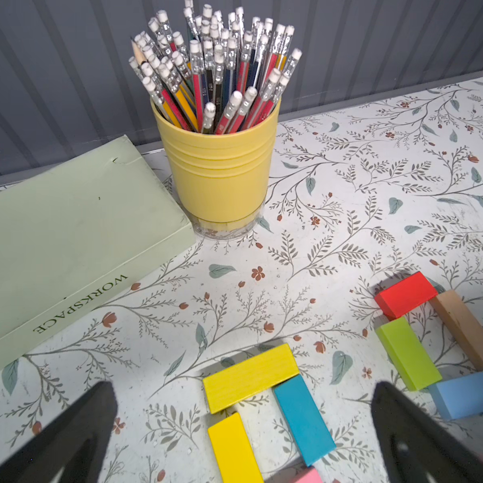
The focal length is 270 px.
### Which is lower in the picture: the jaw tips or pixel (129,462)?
Pixel (129,462) is lower in the picture.

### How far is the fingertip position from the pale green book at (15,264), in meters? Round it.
roughly 0.30 m

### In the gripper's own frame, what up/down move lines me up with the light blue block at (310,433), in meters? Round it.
The gripper should go 0.16 m down.

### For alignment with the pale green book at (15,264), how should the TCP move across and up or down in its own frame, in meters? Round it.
The gripper should go 0.24 m left and 0.06 m down.

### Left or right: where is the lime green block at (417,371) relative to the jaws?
The answer is right.

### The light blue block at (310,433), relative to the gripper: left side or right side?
It's right for the light blue block at (310,433).

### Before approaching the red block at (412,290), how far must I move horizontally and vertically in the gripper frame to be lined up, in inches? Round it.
To center the red block at (412,290) on the tool axis, the gripper moves 7 in right and 4 in down.

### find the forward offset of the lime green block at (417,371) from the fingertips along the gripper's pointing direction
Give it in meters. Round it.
The lime green block at (417,371): 0.12 m.

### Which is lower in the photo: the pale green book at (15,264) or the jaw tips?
In the photo, the jaw tips appear lower than the pale green book at (15,264).

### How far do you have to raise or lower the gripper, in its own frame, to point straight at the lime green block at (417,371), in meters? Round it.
It's 0.14 m down.

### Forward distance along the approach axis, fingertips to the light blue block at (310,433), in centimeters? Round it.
Around 8 cm to go.

